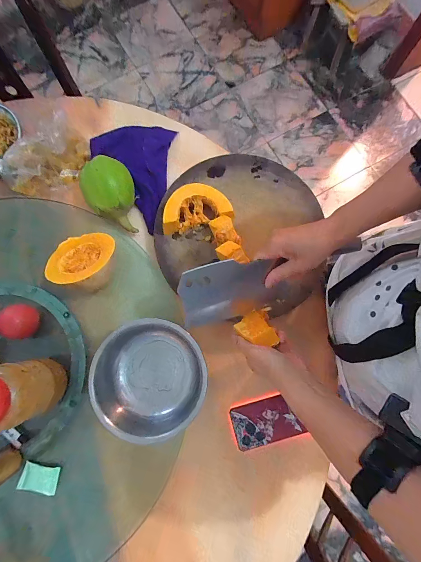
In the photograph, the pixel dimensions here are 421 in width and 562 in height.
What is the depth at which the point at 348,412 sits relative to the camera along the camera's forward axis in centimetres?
31.2

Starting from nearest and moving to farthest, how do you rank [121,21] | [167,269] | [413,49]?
[167,269], [413,49], [121,21]

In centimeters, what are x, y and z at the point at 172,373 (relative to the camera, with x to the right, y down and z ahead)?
(-7.5, 18.1, 51.1)

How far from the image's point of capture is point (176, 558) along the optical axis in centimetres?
45.9

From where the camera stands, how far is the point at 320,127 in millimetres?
1470

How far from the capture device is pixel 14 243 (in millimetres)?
571

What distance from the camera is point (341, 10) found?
1302mm

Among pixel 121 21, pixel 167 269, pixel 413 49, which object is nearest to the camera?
pixel 167 269

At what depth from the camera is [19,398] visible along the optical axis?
38.6 centimetres

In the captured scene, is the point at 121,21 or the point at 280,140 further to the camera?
the point at 121,21

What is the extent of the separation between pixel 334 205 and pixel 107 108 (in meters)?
1.12

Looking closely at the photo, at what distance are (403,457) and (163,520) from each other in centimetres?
43.7

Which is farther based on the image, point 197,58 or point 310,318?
point 197,58

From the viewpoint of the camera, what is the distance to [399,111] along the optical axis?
1.51m

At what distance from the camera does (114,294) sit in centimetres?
55.6

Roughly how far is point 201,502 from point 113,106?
2.970 ft

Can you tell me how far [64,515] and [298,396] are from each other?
0.50m

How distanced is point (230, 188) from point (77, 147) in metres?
0.35

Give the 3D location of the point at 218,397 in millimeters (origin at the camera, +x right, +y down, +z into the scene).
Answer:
(17, 237, 532)

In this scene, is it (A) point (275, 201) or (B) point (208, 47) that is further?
(B) point (208, 47)

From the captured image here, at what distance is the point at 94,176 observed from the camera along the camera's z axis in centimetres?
50.6

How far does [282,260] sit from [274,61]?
1773 millimetres

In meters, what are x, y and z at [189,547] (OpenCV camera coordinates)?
(-0.037, 0.475, 0.466)
